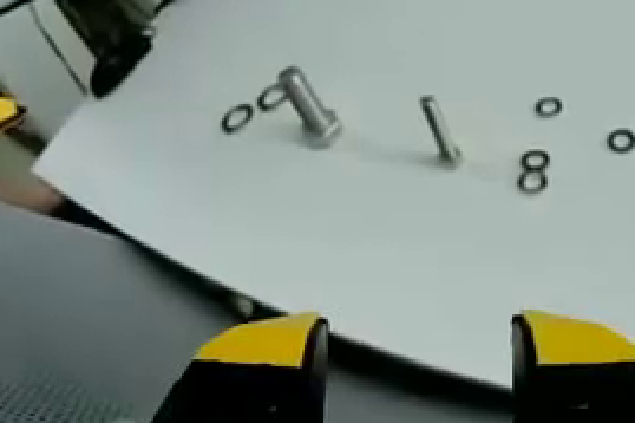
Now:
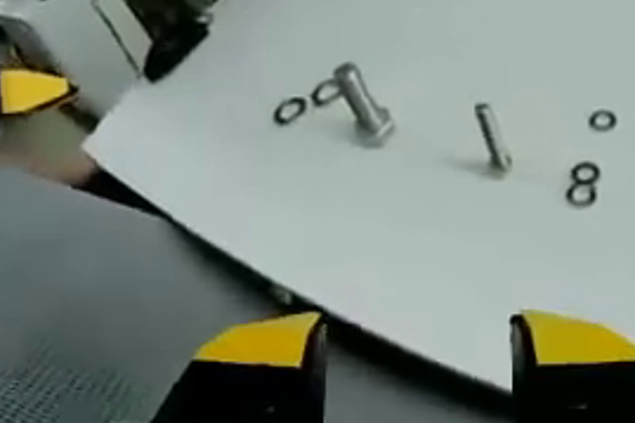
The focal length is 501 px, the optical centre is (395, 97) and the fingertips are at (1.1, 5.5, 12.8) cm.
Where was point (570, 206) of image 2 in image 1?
[521, 194]
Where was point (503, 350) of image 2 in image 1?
[501, 350]
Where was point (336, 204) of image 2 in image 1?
[288, 209]
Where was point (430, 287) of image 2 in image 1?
[386, 285]
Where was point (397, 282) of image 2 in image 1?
[353, 282]
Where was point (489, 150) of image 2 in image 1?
[437, 143]
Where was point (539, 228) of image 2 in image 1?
[492, 219]
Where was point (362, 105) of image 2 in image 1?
[308, 107]
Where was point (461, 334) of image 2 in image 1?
[412, 331]
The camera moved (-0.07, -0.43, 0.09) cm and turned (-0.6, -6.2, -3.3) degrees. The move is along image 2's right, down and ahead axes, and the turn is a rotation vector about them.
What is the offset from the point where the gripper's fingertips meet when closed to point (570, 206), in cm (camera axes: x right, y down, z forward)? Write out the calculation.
In image 1: (521, 194)
Lens distortion: small
Without the rotation = (521, 194) rotated by (0.6, 6.2, 3.3) degrees = (574, 201)
Parallax in y = 201 - 206 = -5 px, too small to triangulate
Estimated depth ≈ 29.3 cm
Right of the camera ≈ 10.9 cm
Down from the camera ≈ 6.8 cm
Offset = (right, down, depth) - fingertips = (10.9, 6.8, 29.3) - (1.1, 5.5, 12.8) = (9.8, 1.3, 16.5) cm
Between the fingers? no
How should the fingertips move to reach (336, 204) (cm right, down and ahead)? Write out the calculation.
In image 1: (288, 209)
Lens distortion: small
Without the rotation = (288, 209) rotated by (0.6, 6.2, 3.3) degrees = (338, 197)
Parallax in y = 197 - 204 = -7 px, too small to triangulate
Estimated depth ≈ 36.6 cm
Right of the camera ≈ -4.4 cm
Down from the camera ≈ 8.0 cm
Offset = (right, down, depth) - fingertips = (-4.4, 8.0, 36.6) - (1.1, 5.5, 12.8) = (-5.5, 2.5, 23.8) cm
Between the fingers? no
